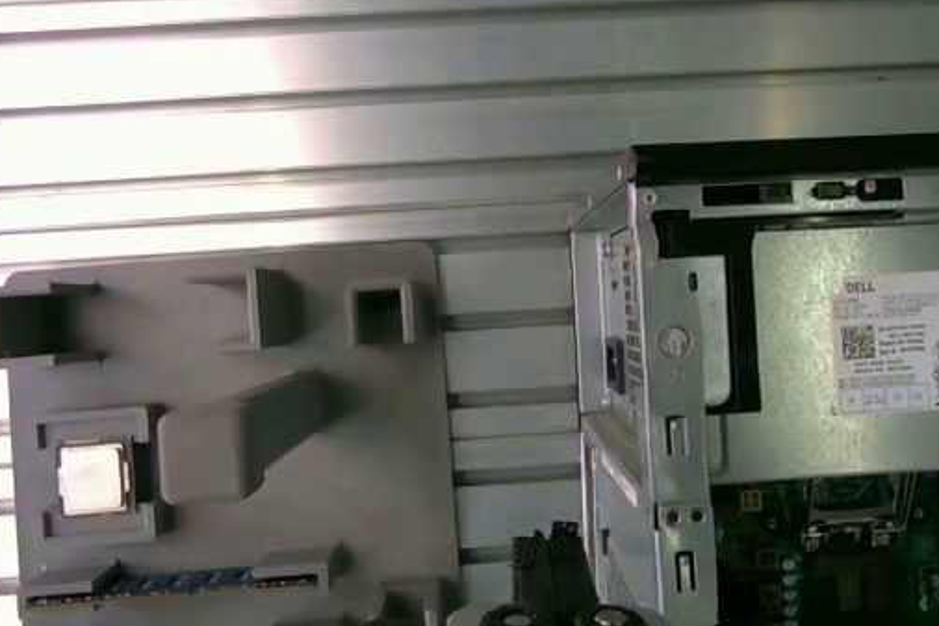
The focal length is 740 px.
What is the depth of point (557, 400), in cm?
37.9
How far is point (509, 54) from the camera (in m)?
0.38
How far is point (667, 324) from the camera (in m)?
0.21
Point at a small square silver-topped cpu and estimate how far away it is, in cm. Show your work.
Pixel: (91, 469)
Opposite edges: (58, 479), (128, 479)
Size in pixels = 128 - 58 = 70 px
Physical size ≈ 3.4 cm
Distance from the camera = focal length · physical size / size in pixels = 740 · 3.4 / 70 = 35.9 cm
